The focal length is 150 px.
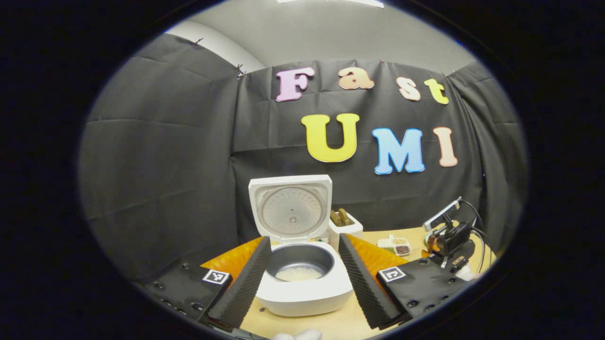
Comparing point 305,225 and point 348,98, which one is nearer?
point 305,225

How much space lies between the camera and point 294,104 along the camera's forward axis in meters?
0.94

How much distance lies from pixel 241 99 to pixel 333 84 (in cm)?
72.0

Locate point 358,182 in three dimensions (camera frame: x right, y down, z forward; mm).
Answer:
(338, 74, 872)

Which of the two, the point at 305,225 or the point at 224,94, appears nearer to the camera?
the point at 305,225

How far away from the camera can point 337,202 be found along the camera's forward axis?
0.90m

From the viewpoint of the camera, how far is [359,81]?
830 mm

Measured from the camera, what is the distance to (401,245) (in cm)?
51.1

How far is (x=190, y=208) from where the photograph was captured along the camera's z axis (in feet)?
2.10

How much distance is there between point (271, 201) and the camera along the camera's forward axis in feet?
1.50

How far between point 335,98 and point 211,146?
88.5cm

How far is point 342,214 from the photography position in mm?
661

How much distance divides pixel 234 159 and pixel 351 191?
0.83m

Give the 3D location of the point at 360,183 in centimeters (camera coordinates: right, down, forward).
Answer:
(35.6, 8.4, 86.9)

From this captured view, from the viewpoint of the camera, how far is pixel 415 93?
730 millimetres

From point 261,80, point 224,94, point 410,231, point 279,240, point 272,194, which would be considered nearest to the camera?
point 272,194

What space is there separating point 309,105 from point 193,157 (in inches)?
32.22

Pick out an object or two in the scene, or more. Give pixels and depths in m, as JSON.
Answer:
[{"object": "open rice cooker", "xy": [302, 274], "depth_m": 0.426}]
